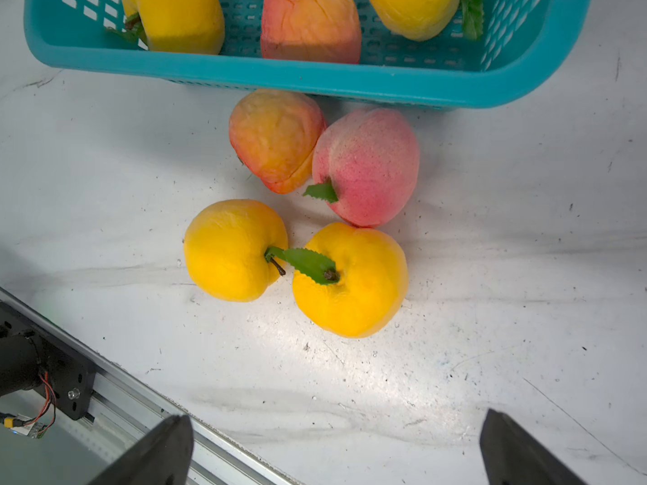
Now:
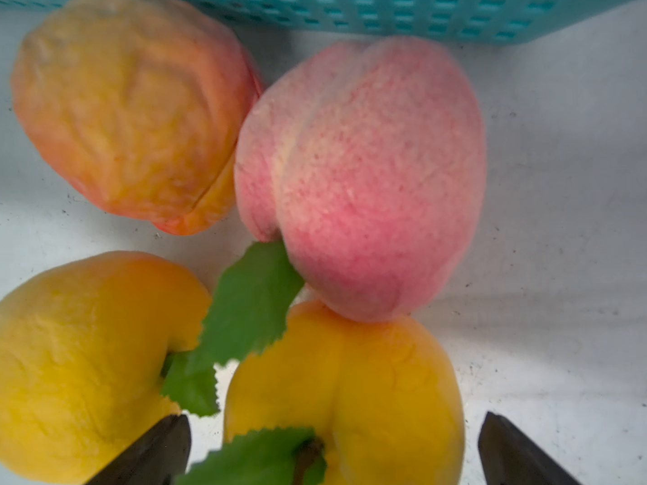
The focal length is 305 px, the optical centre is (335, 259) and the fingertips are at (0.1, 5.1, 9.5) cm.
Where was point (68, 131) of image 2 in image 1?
[254, 136]
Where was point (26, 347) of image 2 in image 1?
[221, 221]
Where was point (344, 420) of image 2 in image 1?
[349, 258]
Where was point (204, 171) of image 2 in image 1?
[298, 159]
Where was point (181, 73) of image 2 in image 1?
[296, 118]
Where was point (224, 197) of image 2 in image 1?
[303, 174]
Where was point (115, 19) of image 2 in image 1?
[276, 98]
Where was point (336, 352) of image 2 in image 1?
[347, 232]
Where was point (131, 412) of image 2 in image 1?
[255, 260]
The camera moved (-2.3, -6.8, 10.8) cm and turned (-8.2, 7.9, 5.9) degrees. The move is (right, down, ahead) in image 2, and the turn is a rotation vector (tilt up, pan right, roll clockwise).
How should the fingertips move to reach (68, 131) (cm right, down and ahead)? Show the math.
Same point in image 1: (254, 136)
Lens distortion: small
Corrected for the turn = (254, 136) rotated by (8.2, -7.9, -5.9) degrees = (182, 86)
Disparity in x = 182 - 68 = 114 px
Pixels from centre = 182 - 335 = -153 px
Depth = (focal length × move right - pixels from centre × move ahead) / disparity = (305 × (-2.3) - (-153) × 10.8) / 114 = (-701.5 - (-1652.4)) / 114 = 950.9 / 114 = 8.3 cm
Right of the camera ≈ -7.3 cm
Down from the camera ≈ -3.3 cm
From the fingertips = (right, down, depth) - fingertips = (-7.3, -3.3, 8.3) - (0.1, 5.1, 9.5) = (-7.4, -8.4, -1.2) cm
Would closing now pinch that exact spot? no
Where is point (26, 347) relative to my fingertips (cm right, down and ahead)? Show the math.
Same point in image 1: (221, 221)
Lens distortion: small, but non-square pixels can throw off triangulation
Estimated depth ≈ 8.9 cm
Right of the camera ≈ -9.1 cm
Down from the camera ≈ 2.4 cm
From the fingertips = (right, down, depth) - fingertips = (-9.1, 2.4, 8.9) - (0.1, 5.1, 9.5) = (-9.2, -2.7, -0.6) cm
Would closing now pinch that exact spot? no
